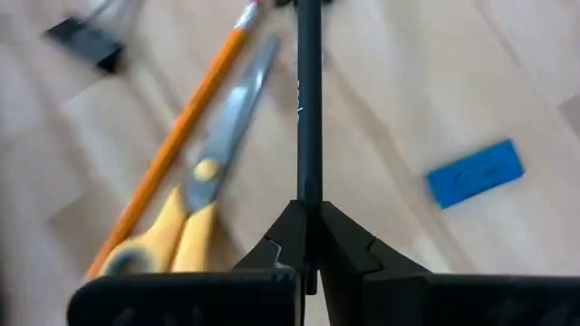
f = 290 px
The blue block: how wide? Around 1.9 centimetres
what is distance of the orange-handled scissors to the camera Around 15.2 centimetres
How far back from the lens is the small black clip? Around 15.4 centimetres
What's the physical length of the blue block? Around 4.8 centimetres
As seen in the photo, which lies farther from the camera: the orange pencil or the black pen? The orange pencil
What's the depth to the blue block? Around 14.8 centimetres
